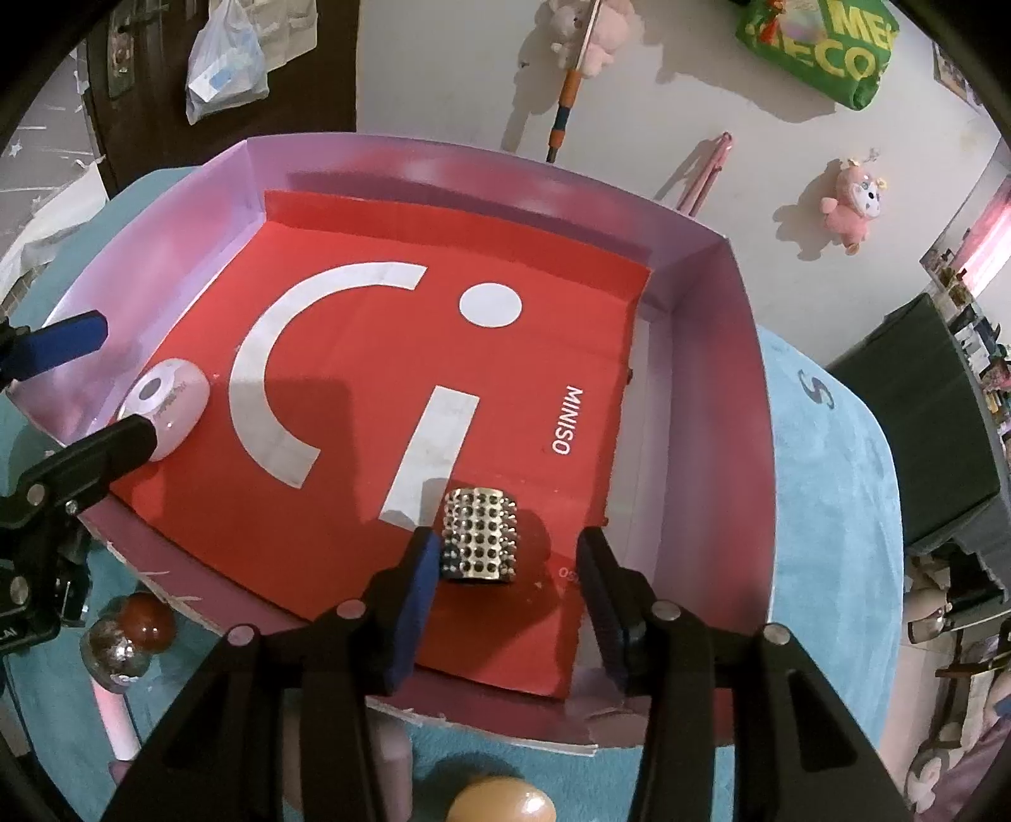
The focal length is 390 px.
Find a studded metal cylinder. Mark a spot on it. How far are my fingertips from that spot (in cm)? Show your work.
Where the fingertips would meet: pixel (510, 545), depth ~ 12.9 cm
Studded metal cylinder: pixel (479, 518), depth ~ 12.3 cm
Forward = object depth - fingertip depth = 12.3 - 12.9 = -0.6 cm
Right of the fingertips ~ -1.0 cm
Down from the fingertips ~ -1.1 cm
Straight-line distance = sqrt(forward**2 + right**2 + down**2) = sqrt((-0.6)**2 + (-1.0)**2 + (-1.1)**2) = 1.6 cm
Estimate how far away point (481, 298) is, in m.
0.196
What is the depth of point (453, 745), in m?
0.108
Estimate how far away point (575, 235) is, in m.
0.190
